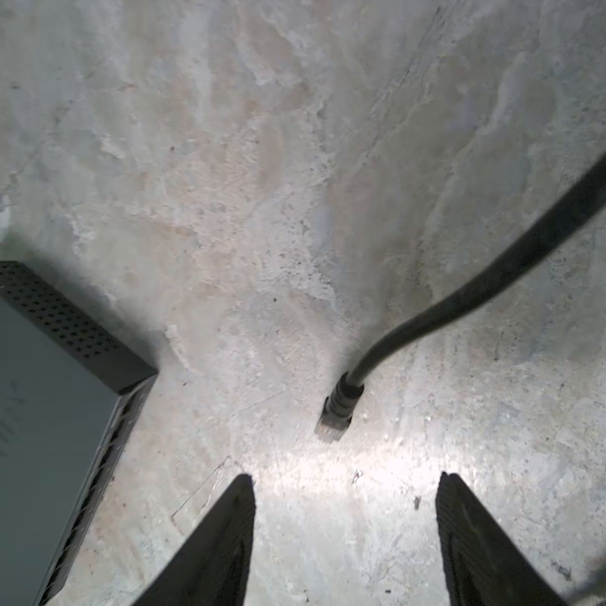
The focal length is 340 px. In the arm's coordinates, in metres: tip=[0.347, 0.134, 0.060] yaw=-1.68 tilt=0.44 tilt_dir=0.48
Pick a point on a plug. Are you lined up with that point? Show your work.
Plug: at (335, 419)
Spot straight below the gripper: (372, 410)
Error right in the picture ≈ -0.017 m
Error up in the picture ≈ -0.005 m
Picture right, in the arm's axes = (cos(yaw), sin(yaw)) = (cos(-1.68), sin(-1.68)) = (-0.109, -0.994)
Picture up, in the arm's axes = (-sin(yaw), cos(yaw)) = (0.994, -0.109)
Move = error right × picture right + error up × picture up = -0.017 × (-0.109, -0.994) + (-0.005) × (0.994, -0.109) = (-0.003, 0.017) m
Goal = tip + move = (0.347, 0.134) + (-0.003, 0.017) = (0.344, 0.151) m
Distance to move = √((-0.003)² + 0.017²) = 0.017 m
Lined up (within 0.02 m)? 0.017 < 0.02, so yes
